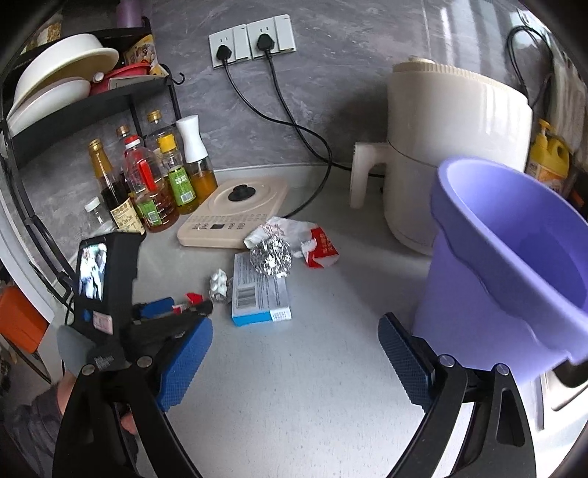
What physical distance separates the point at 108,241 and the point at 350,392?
0.239m

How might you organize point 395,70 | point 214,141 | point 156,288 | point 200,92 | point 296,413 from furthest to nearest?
point 214,141 → point 200,92 → point 156,288 → point 395,70 → point 296,413

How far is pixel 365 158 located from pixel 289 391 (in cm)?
30.5

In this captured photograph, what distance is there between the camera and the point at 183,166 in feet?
1.396

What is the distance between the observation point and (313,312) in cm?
24.7

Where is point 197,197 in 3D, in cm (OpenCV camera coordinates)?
(-22.0, -12.5, 47.3)

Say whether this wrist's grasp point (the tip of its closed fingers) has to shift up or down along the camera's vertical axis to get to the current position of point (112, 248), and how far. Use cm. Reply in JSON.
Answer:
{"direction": "up", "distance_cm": 3.9}

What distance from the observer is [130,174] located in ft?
1.129

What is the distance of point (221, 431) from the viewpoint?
0.500ft

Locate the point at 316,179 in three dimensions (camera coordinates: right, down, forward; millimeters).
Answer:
(49, -155, 463)

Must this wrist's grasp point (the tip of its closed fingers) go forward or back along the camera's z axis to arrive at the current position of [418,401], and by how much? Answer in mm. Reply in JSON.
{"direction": "back", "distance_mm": 68}

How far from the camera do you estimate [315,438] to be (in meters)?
0.144

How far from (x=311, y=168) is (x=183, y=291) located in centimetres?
34.3

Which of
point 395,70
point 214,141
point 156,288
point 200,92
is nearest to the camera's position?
point 395,70

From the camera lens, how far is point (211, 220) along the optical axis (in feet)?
1.232

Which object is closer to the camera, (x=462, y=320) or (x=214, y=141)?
(x=462, y=320)

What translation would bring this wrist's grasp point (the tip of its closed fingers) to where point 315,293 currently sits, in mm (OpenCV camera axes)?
(24, 14, 136)

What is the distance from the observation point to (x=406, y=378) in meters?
0.074

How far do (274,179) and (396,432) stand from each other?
18.64 inches

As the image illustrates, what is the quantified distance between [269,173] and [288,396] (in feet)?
1.425

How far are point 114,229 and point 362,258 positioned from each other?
50.2cm

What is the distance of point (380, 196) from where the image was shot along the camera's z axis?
0.419m

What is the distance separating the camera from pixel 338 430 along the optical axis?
14.8cm

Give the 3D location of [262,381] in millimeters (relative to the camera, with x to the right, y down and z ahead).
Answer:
(-30, 125, 192)

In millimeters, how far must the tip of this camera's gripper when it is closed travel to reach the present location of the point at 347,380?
111

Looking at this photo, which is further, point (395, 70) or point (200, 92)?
point (200, 92)

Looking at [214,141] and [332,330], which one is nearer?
[332,330]
